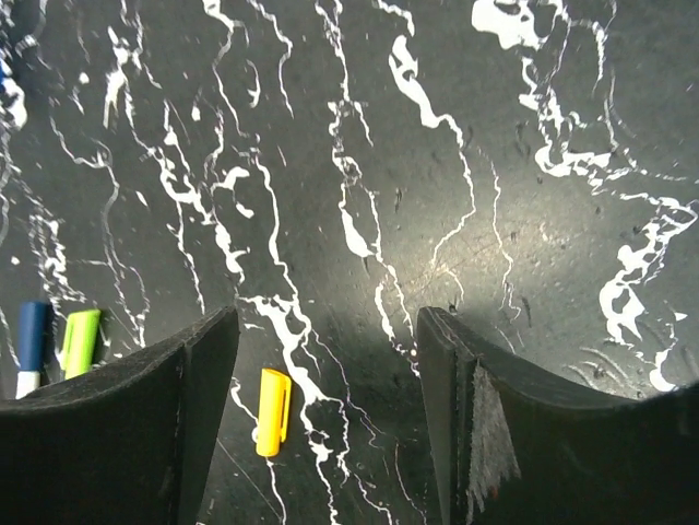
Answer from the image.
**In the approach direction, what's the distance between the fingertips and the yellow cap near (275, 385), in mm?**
9

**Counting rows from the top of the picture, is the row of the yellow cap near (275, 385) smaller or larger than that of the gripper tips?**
larger

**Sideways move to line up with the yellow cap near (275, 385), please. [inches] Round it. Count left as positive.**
1

